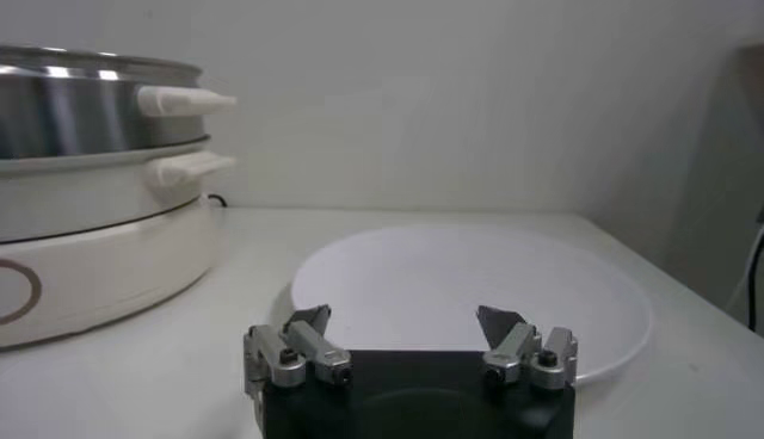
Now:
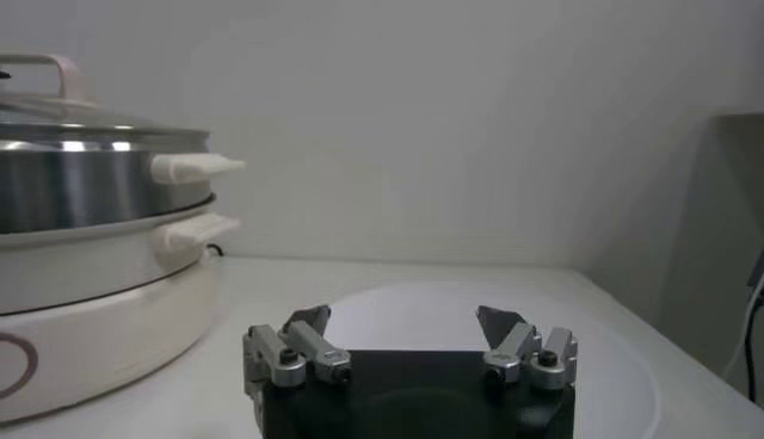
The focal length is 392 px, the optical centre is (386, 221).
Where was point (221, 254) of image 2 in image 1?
[224, 205]
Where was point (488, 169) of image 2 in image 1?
[491, 114]
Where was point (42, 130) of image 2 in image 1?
[24, 53]
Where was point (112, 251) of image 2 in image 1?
[106, 182]
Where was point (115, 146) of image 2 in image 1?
[101, 74]
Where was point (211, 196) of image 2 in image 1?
[206, 136]
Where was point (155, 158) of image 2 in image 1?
[142, 88]
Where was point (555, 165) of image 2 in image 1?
[561, 107]
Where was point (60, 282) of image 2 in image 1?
[57, 211]
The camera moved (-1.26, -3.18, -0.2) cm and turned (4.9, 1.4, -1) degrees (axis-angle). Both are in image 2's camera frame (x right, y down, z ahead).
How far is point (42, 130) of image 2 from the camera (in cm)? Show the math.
Match in image 1: (24, 53)
Lens distortion: small
Corrected for the turn = (24, 53) rotated by (-4.9, -1.4, 1) degrees = (21, 82)
Parallax in y = 82 − 130 = -48 px
Pixels from centre = 82 − 221 = -139 px
Depth = (focal length × move down − pixels from centre × move ahead) ÷ parallax = (392 × (-3.18) − (-139) × (-0.2)) ÷ (-48) = (-1246.56 − 27.8) ÷ (-48) = -1274.36 ÷ (-48) = 26.5 cm
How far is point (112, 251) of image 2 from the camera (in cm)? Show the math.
Match in image 1: (106, 182)
Lens distortion: small
Corrected for the turn = (106, 182) rotated by (-4.9, -1.4, 1) degrees = (93, 210)
Parallax in y = 210 − 251 = -41 px
Pixels from centre = 210 − 221 = -11 px
Depth = (focal length × move down − pixels from centre × move ahead) ÷ parallax = (392 × (-3.18) − (-11) × (-0.2)) ÷ (-41) = (-1246.56 − 2.2) ÷ (-41) = -1248.76 ÷ (-41) = 30.5 cm
